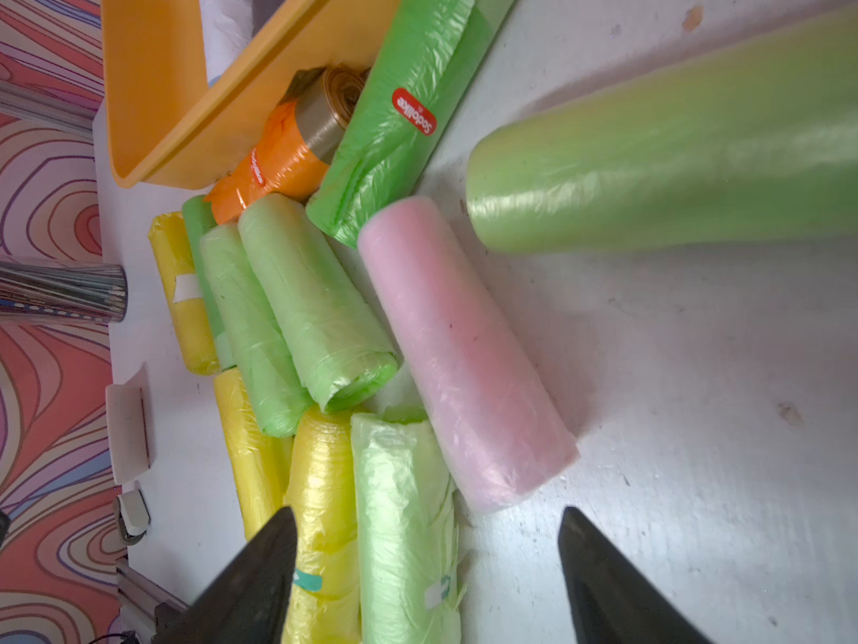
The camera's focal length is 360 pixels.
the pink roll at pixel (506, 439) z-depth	5.5 in
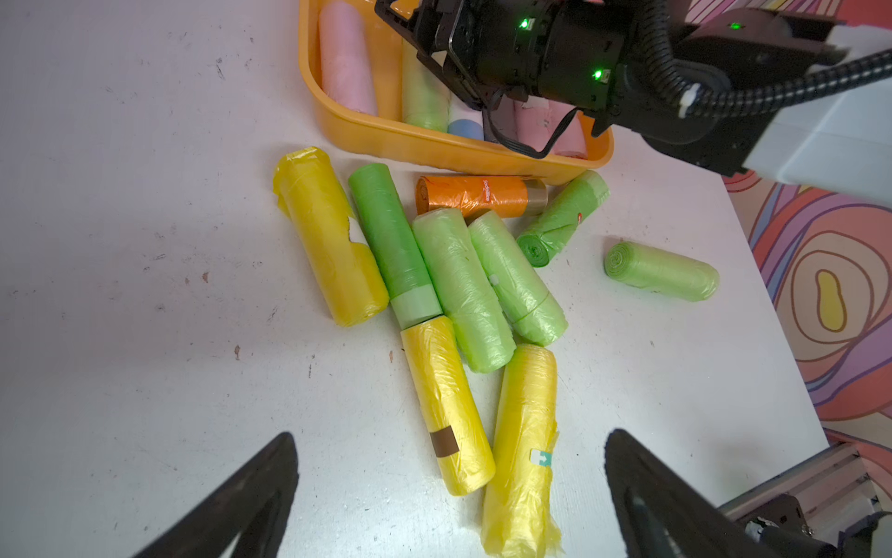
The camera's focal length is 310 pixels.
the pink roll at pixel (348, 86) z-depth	11.6 in
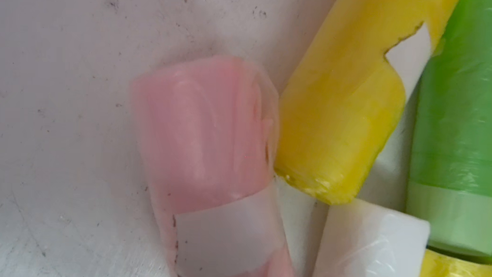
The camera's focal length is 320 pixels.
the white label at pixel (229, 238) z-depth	4.3 in
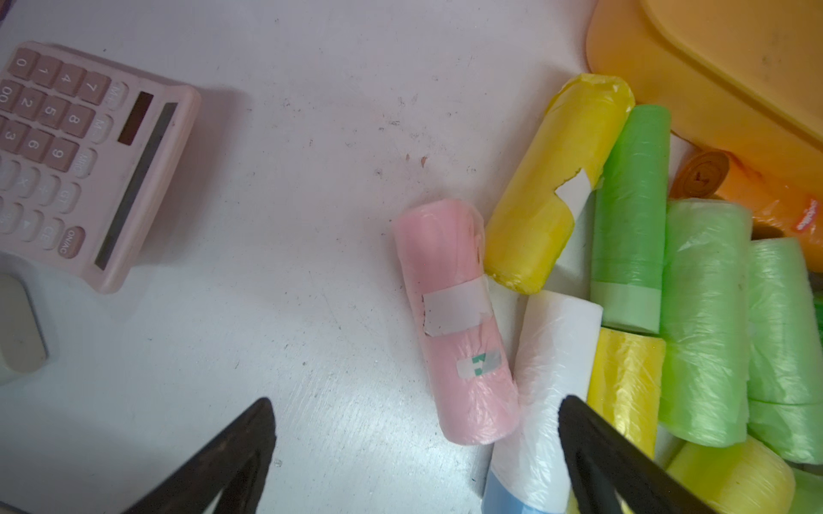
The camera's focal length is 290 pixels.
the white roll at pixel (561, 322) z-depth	7.1 in
